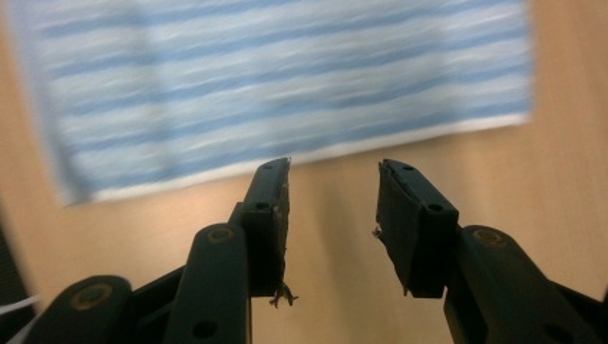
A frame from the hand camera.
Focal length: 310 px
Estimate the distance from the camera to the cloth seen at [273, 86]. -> 166mm
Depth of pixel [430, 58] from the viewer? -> 171mm
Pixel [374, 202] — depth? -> 177mm
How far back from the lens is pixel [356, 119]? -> 171mm
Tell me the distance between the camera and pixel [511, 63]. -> 175mm
